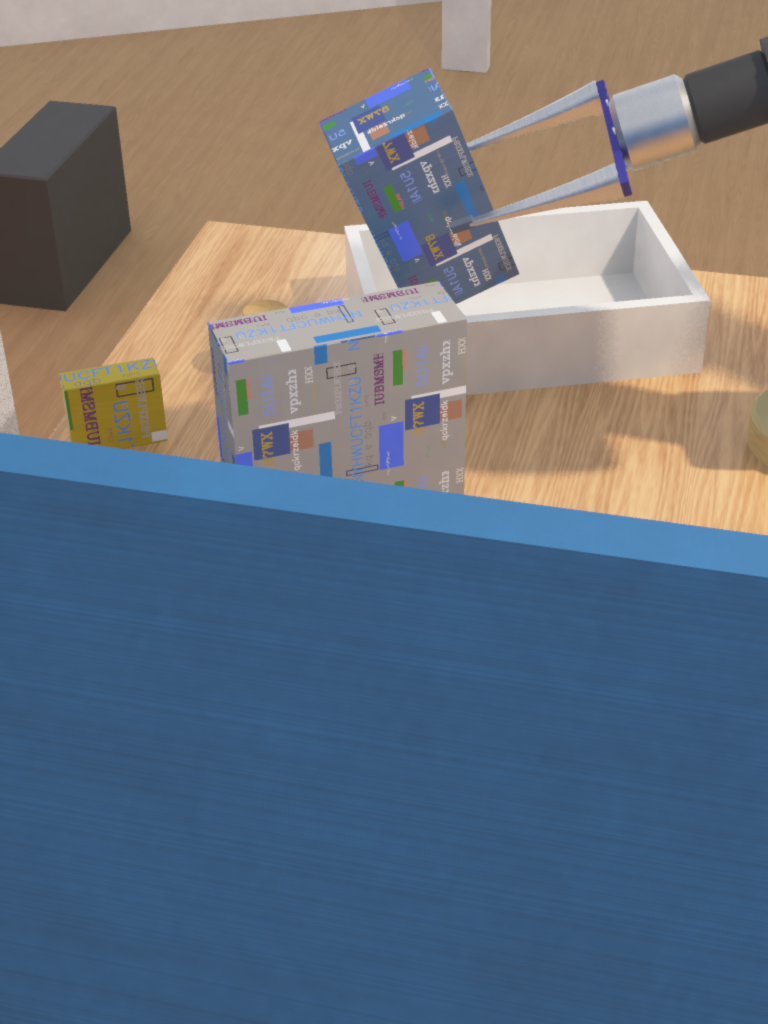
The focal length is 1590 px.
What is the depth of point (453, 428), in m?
1.165
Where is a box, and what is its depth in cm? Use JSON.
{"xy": [115, 404], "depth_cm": 134.1}
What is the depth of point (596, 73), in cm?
412.3
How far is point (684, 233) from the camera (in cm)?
340.6
